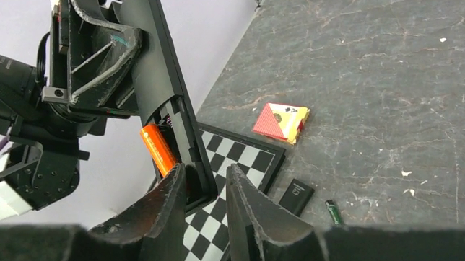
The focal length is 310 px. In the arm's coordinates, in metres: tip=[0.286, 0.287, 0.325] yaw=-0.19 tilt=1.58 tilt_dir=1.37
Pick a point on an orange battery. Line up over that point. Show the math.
Orange battery: at (158, 149)
Spot straight below the gripper: (205, 169)
Gap right in the picture ~ -0.019 m
Gap up in the picture ~ 0.013 m
Picture right, in the arm's axes = (cos(yaw), sin(yaw)) = (cos(-0.19), sin(-0.19)) = (0.982, -0.189)
Picture up, in the arm's axes = (-sin(yaw), cos(yaw)) = (0.189, 0.982)
Move = gap right * picture right + gap up * picture up = -0.019 * (0.982, -0.189) + 0.013 * (0.189, 0.982) = (-0.016, 0.016) m
Target = tip + move = (0.286, 0.287) + (-0.016, 0.016) = (0.270, 0.303) m
Distance to move = sqrt((-0.016)**2 + 0.016**2) = 0.023 m
Lined up before the move (within 0.02 m)? 0.023 >= 0.02, so no
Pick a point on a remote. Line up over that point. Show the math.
Remote: at (153, 61)
Spot straight below the gripper: (205, 169)
Gap right in the picture ~ -0.011 m
Gap up in the picture ~ 0.062 m
Picture right, in the arm's axes = (cos(yaw), sin(yaw)) = (cos(-0.19), sin(-0.19)) = (0.982, -0.189)
Picture up, in the arm's axes = (-sin(yaw), cos(yaw)) = (0.189, 0.982)
Move = gap right * picture right + gap up * picture up = -0.011 * (0.982, -0.189) + 0.062 * (0.189, 0.982) = (0.001, 0.063) m
Target = tip + move = (0.286, 0.287) + (0.001, 0.063) = (0.287, 0.350) m
Distance to move = sqrt(0.001**2 + 0.063**2) = 0.063 m
Lined up before the move (within 0.02 m)? 0.063 >= 0.02, so no
